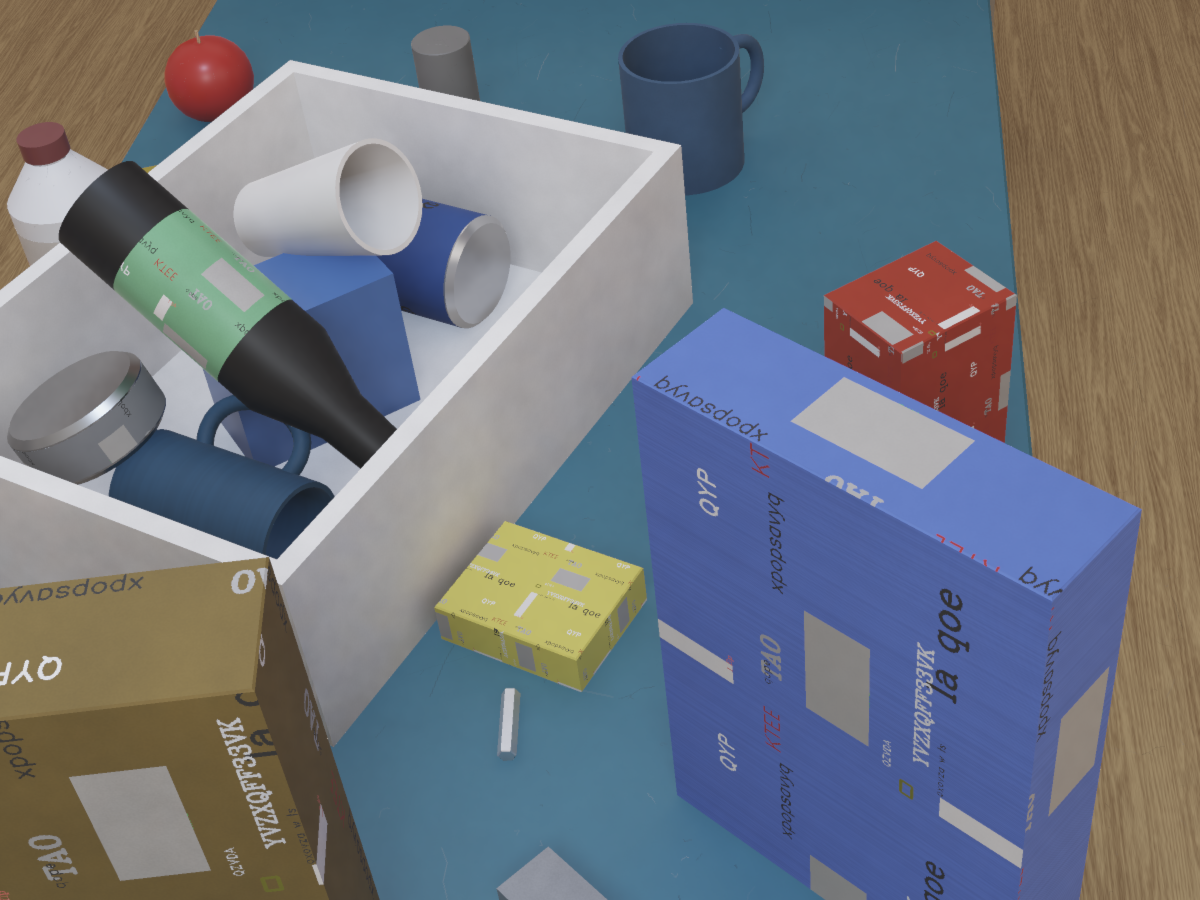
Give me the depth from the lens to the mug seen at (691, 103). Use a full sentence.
The range from the camera to the mug seen at (691, 103) is 1161mm.
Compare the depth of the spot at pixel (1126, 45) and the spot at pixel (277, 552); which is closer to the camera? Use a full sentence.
Out of the spot at pixel (1126, 45) and the spot at pixel (277, 552), closest to the camera is the spot at pixel (277, 552).
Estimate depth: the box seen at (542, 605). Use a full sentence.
Along the camera's viewing axis, the box seen at (542, 605) is 894mm out.
